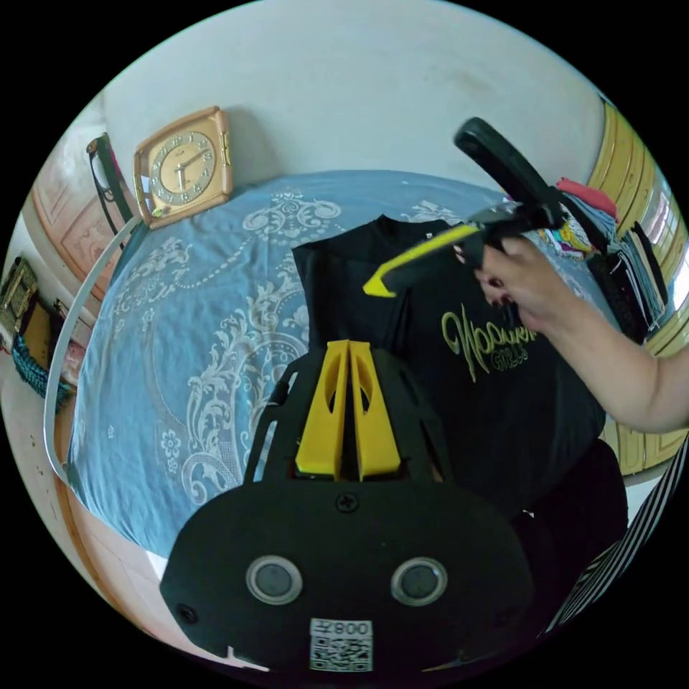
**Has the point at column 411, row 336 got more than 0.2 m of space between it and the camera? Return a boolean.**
True

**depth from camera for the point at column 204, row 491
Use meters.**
Around 0.159 m

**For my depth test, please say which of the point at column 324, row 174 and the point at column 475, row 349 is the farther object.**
The point at column 324, row 174

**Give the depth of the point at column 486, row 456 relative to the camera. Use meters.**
Around 0.175 m

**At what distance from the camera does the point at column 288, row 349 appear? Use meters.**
Around 0.241 m

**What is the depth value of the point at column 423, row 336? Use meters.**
Around 0.241 m

